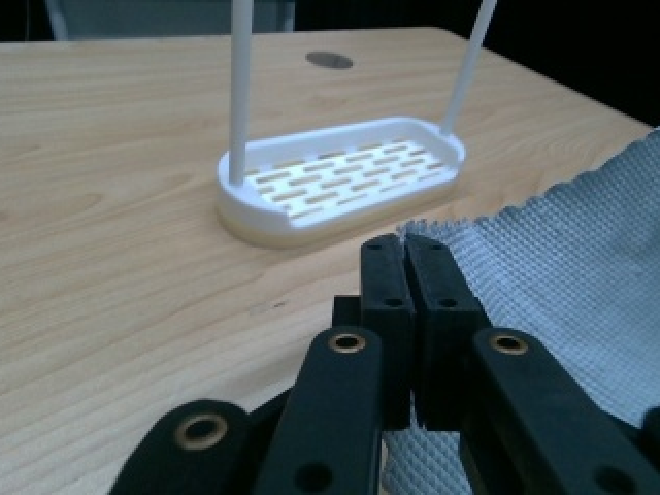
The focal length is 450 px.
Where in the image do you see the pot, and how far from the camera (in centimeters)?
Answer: no pot visible
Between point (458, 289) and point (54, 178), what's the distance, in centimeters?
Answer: 25.2 cm
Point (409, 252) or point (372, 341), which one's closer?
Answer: point (372, 341)
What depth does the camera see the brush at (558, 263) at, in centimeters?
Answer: brush not visible
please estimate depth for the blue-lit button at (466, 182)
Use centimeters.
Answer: not in view
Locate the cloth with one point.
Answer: (619, 279)
